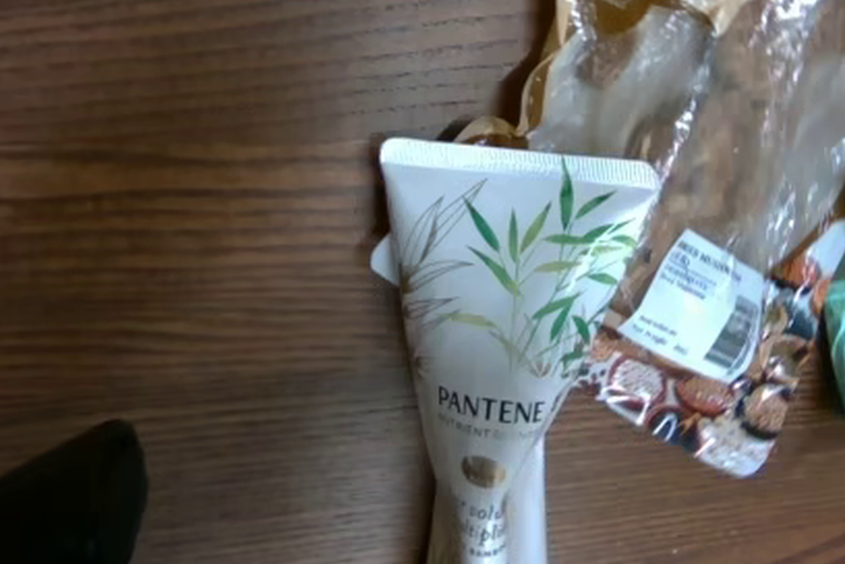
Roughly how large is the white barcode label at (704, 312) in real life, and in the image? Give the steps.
Real span ≈ 3.9 cm
Edge pixels: (675, 361), (736, 260)
Apparent span = sqrt((736 - 675)^2 + (361 - 260)^2) = 118 px
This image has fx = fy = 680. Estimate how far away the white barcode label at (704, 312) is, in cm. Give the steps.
Depth = focal length * real span / apparent span = 680 * 3.9 / 118 = 22.5 cm
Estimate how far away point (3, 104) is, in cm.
18.8
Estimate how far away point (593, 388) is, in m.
0.219
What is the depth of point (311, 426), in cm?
22.5
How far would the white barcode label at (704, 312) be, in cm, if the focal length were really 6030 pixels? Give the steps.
Depth = focal length * real span / apparent span = 6030 * 3.9 / 118 = 199.3 cm
